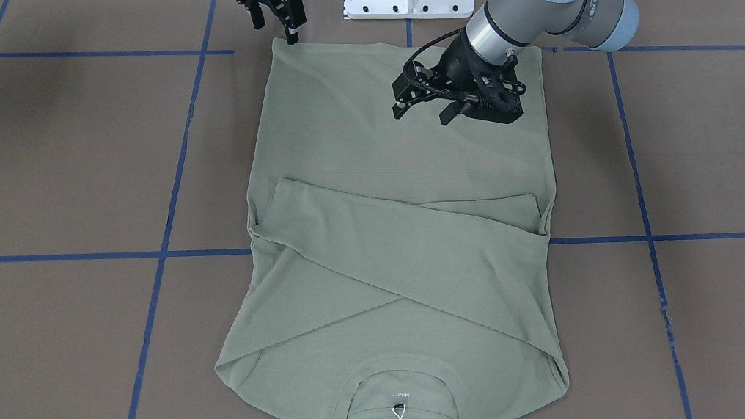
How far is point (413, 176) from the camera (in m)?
0.884
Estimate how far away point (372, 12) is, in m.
1.017
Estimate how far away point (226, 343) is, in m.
0.748
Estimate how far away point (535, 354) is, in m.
0.760
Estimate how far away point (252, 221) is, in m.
0.828
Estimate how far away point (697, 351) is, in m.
0.783
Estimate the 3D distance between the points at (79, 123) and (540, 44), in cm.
86.6
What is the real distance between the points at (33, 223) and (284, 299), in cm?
43.5
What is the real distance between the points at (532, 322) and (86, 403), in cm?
65.3
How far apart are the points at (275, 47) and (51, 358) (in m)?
0.615
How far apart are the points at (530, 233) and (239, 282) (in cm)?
47.0
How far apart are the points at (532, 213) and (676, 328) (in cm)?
28.5
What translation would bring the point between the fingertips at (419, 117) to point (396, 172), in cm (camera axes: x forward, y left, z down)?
10.3, 4.5, 8.5
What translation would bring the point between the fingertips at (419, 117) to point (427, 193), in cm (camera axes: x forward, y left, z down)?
9.4, -0.9, 12.0
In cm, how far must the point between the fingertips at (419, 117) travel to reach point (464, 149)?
15.4
